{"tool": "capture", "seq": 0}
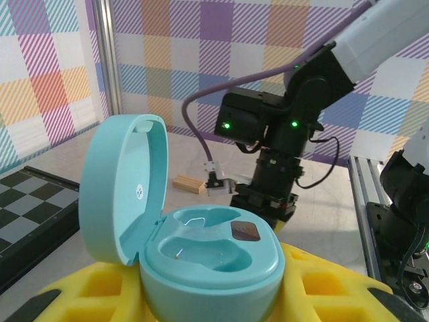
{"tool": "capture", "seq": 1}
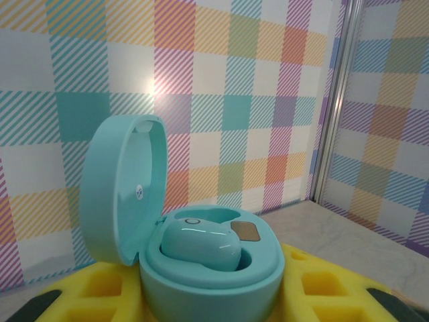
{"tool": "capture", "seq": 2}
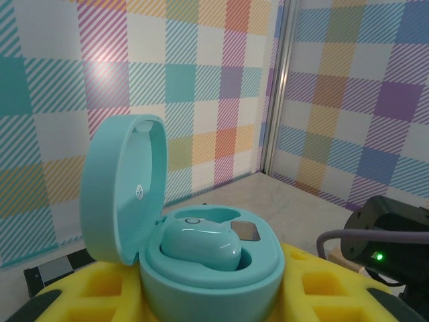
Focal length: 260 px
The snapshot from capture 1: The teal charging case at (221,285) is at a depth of 0.054 metres.
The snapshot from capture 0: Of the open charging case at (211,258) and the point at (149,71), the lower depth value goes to the open charging case at (211,258).
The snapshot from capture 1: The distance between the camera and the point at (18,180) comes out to 0.448 metres.
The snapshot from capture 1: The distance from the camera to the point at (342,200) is 0.885 metres.
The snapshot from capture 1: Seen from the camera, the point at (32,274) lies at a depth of 0.502 metres.
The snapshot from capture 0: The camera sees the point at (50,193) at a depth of 0.436 metres.
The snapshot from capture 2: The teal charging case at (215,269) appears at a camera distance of 0.061 metres.
